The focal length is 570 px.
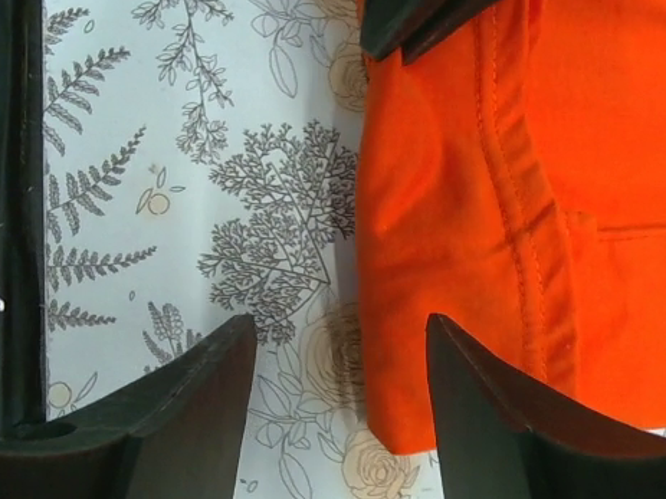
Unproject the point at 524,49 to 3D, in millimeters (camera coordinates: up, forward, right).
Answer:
(73, 206, 70)

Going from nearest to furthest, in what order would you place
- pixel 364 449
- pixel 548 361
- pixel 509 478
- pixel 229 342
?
pixel 509 478, pixel 229 342, pixel 548 361, pixel 364 449

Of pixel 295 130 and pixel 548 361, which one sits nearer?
pixel 548 361

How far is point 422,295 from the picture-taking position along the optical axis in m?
0.18

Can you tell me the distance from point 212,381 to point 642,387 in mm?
180

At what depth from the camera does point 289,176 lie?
0.695 ft

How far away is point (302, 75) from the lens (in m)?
0.21

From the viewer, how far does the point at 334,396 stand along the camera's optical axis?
0.685ft

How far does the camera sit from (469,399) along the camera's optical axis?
9.8 centimetres

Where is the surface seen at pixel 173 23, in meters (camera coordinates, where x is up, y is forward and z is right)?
(0.083, 0.208, -0.058)

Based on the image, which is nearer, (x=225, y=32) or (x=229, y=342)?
(x=229, y=342)

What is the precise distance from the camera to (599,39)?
0.22 m

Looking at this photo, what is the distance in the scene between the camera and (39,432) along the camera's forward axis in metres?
0.07

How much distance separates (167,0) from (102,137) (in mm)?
56

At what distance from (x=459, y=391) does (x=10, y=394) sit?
0.522 feet

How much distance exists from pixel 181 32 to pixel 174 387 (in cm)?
15.6

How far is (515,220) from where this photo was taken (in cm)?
18.6

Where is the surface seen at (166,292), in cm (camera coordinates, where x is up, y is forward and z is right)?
(-1.5, 20.1, -5.9)

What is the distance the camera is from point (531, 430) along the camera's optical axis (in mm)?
74

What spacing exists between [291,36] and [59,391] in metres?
0.15

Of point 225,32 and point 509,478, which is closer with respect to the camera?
point 509,478

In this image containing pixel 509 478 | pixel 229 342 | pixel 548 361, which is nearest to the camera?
pixel 509 478

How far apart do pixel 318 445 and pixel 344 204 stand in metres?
0.09
